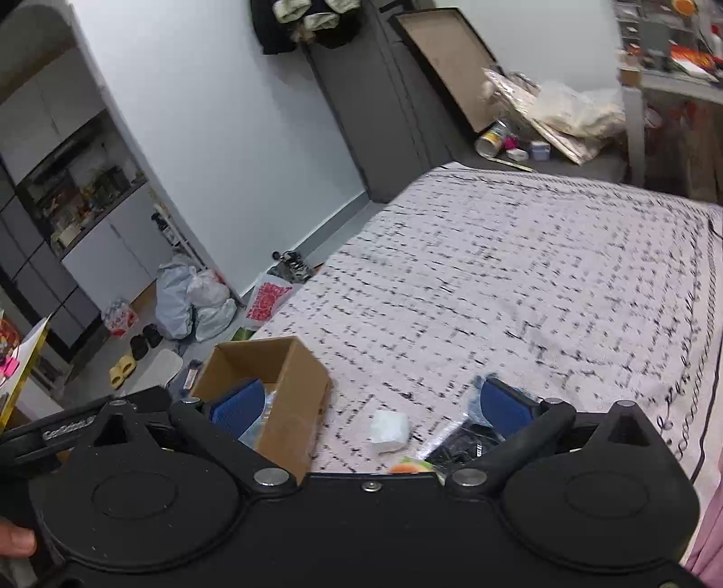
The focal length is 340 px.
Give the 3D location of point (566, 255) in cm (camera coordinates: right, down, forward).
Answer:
(27.8, -6.1, 42.3)

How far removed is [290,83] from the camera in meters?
1.338

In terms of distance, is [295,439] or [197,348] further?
[197,348]

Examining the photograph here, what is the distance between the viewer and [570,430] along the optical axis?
0.074 m

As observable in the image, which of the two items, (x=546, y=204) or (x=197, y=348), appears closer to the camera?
(x=546, y=204)

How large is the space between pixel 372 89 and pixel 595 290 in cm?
133.3

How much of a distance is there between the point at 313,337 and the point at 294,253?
3.370 feet

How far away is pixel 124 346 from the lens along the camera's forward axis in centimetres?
180.7

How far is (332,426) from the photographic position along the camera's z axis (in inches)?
15.37

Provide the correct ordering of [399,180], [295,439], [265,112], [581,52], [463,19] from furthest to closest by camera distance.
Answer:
[399,180], [265,112], [463,19], [581,52], [295,439]

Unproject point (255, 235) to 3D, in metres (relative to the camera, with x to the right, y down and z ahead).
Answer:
(-0.537, -0.284, 1.470)

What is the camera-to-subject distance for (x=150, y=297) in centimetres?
209.8

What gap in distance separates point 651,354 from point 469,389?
0.210 metres

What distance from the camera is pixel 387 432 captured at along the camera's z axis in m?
0.324

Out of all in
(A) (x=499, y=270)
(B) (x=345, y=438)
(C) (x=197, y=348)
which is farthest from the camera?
(C) (x=197, y=348)

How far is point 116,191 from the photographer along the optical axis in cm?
190.1

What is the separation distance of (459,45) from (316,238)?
114.9 centimetres

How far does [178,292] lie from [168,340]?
1.160 feet

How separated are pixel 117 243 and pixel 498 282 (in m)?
2.510

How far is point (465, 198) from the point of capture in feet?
2.072

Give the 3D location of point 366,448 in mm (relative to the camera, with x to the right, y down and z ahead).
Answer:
(-6, 166, 346)

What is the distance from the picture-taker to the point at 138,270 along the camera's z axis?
207.0cm

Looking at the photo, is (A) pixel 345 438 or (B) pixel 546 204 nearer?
(A) pixel 345 438
